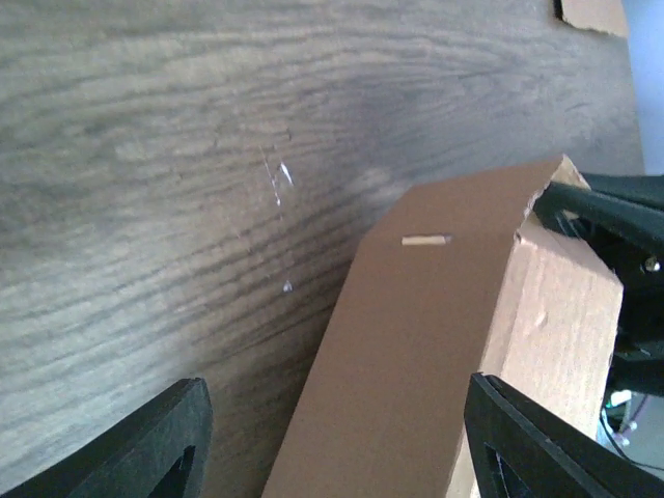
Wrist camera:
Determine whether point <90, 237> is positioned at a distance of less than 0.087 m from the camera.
no
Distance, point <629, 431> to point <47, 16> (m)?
0.683
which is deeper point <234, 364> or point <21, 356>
point <234, 364>
